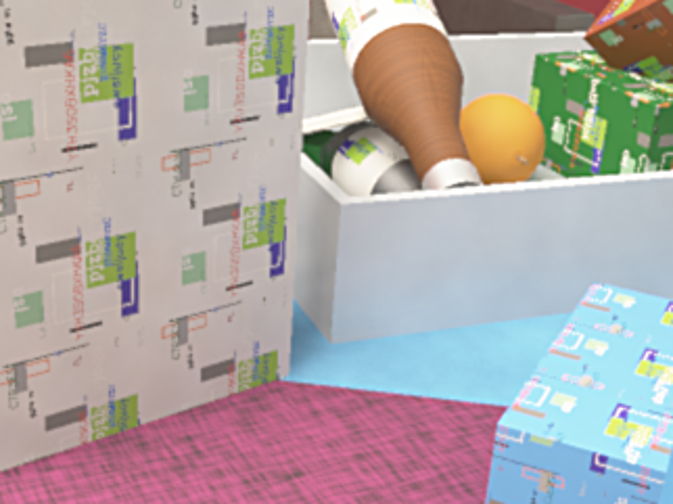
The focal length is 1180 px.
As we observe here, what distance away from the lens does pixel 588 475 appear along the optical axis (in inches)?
17.17

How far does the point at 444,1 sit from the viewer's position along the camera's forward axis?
2.827 meters

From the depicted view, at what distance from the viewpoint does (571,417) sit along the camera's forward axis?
1.483ft

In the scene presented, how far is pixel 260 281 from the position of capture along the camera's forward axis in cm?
52.3

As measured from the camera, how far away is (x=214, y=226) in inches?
19.52

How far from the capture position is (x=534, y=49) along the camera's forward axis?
0.913 m

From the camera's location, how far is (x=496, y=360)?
586 millimetres
